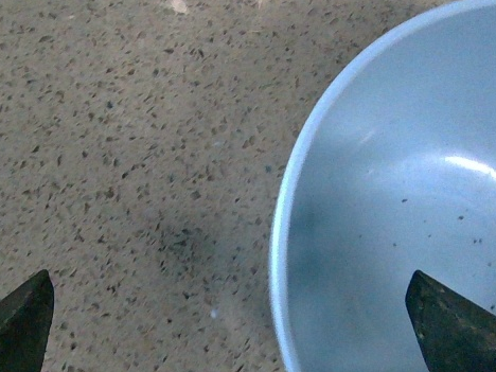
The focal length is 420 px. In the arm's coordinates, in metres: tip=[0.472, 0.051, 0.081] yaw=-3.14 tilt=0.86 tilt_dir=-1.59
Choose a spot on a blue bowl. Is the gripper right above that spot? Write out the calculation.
Blue bowl: at (408, 244)
Where the gripper would land: (207, 301)
Gap right in the picture ~ 0.068 m
Gap up in the picture ~ 0.020 m
Picture right, in the arm's axes = (cos(yaw), sin(yaw)) = (cos(-3.14), sin(-3.14)) = (-1.000, -0.002)
Picture up, in the arm's axes = (-sin(yaw), cos(yaw)) = (0.002, -1.000)
Move = gap right * picture right + gap up * picture up = 0.068 * (-1.000, -0.002) + 0.020 * (0.002, -1.000) = (-0.068, -0.020) m
Goal = tip + move = (0.472, 0.051) + (-0.068, -0.020) = (0.404, 0.031) m
Length of the move = sqrt((-0.068)**2 + (-0.020)**2) = 0.071 m
Lined up (within 0.02 m)? 0.071 >= 0.02, so no
